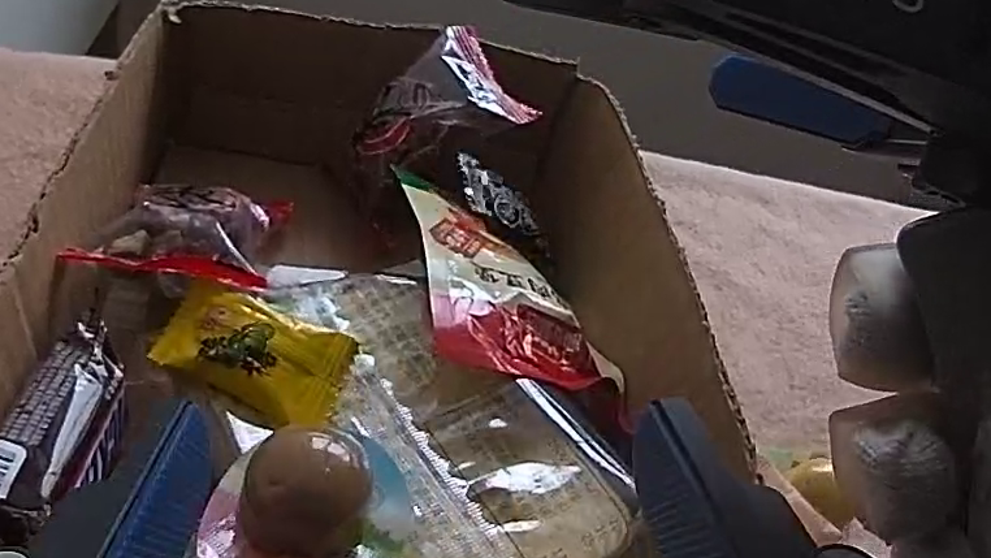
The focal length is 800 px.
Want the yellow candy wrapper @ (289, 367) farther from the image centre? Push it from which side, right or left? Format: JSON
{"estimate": "right"}
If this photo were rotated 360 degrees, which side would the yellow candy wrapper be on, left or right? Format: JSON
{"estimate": "left"}
